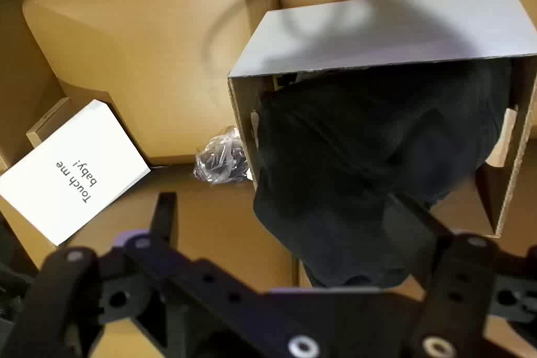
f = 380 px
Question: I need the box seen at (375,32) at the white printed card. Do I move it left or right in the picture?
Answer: left

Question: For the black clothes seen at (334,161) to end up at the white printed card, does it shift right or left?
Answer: left

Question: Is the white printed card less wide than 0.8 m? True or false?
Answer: True.

